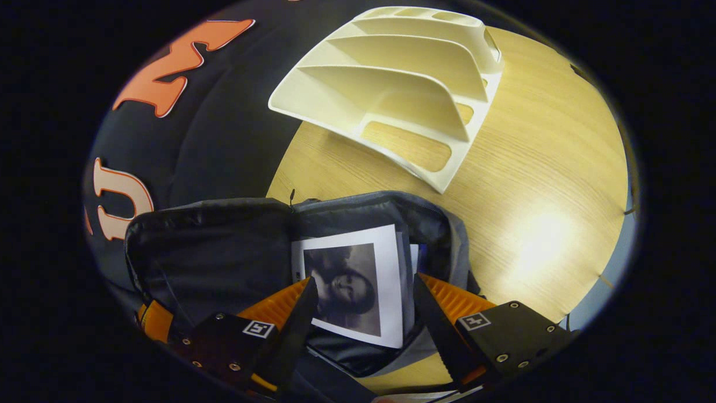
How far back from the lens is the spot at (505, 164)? It's roughly 18.1 centimeters from the lens.
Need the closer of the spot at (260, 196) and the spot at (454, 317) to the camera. The spot at (454, 317) is the nearer one.
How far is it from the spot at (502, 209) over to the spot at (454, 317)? approx 17.9 centimeters
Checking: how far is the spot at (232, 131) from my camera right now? Approximately 39.9 centimeters.
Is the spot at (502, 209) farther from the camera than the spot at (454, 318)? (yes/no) Yes
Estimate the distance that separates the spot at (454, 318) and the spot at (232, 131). Roughly 59.9 centimeters in a straight line.
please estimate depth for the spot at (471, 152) The depth is 21.5 centimeters.
